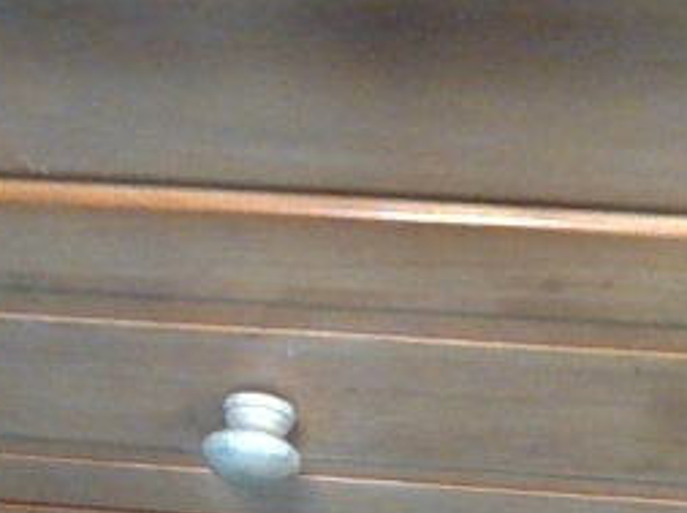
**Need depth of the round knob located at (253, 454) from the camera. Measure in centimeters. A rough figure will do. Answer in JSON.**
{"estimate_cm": 26}

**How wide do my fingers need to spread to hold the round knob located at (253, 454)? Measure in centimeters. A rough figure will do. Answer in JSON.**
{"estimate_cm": 2}

